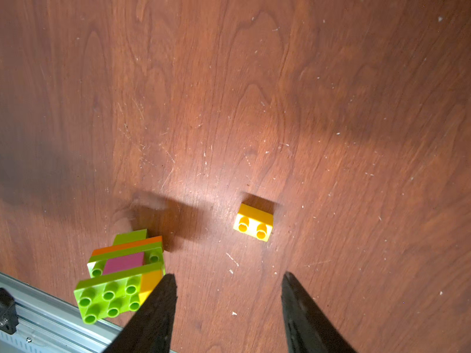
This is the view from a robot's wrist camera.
Q: If you measured straight from the lego blocks seen at (119, 274) to the metal rail seen at (49, 320) with a ruler, what would you get?
A: Close to 310 mm.
Q: With the gripper opened to 20 mm, will the loose yellow lego brick seen at (253, 226) fit between the fingers? (Y/N)
A: N
Q: Which of the lego blocks seen at (119, 274) or the metal rail seen at (49, 320) is the shorter distance from the camera?
A: The nearer one is the lego blocks.
